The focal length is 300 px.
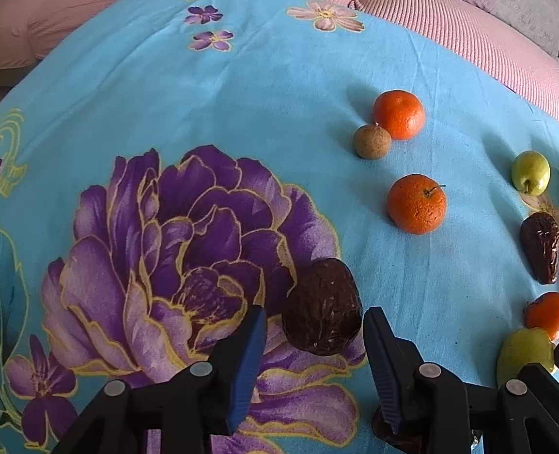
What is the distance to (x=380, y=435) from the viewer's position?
0.338 ft

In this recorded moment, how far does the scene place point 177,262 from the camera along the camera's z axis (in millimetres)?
142

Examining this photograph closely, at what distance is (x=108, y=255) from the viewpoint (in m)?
0.139

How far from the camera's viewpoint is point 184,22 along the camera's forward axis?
0.793 ft

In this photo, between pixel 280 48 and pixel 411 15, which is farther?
pixel 411 15

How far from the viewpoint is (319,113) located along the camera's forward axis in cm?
20.1

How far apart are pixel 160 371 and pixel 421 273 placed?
5.79 inches

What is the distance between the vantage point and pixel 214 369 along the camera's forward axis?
79mm

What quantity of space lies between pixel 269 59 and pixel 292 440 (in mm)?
266

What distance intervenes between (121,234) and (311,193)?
109mm

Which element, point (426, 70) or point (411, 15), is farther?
point (411, 15)

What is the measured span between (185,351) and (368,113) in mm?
200

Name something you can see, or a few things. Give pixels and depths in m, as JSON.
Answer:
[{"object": "dark wrinkled fruit", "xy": [322, 306], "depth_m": 0.116}]

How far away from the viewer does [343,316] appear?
0.115m

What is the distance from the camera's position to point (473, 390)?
6.4 cm

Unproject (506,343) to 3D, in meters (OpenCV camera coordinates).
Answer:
(0.134, 0.070, 0.129)

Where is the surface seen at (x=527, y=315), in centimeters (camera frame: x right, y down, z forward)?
(16.7, 6.0, 14.3)

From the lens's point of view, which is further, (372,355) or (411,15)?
(411,15)
